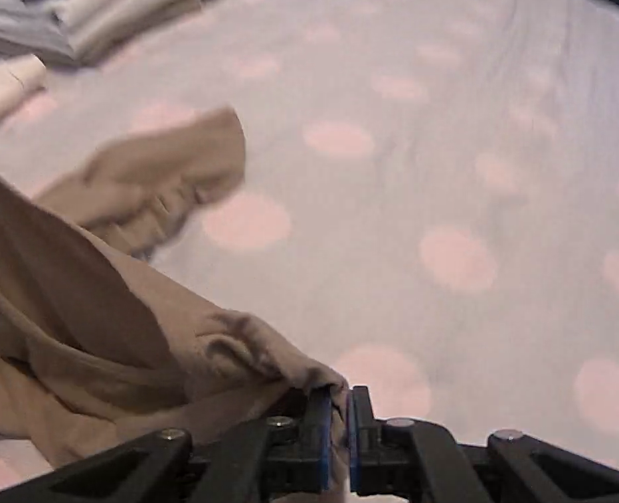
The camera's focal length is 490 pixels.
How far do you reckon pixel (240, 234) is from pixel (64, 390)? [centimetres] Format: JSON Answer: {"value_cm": 20.0}
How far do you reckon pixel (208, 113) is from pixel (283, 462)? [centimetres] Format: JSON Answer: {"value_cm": 48.6}
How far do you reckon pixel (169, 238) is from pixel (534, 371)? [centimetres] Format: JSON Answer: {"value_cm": 30.7}
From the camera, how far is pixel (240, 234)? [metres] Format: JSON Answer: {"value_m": 0.409}
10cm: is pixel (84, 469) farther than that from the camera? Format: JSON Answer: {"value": false}
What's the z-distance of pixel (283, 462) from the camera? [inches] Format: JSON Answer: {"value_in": 3.4}
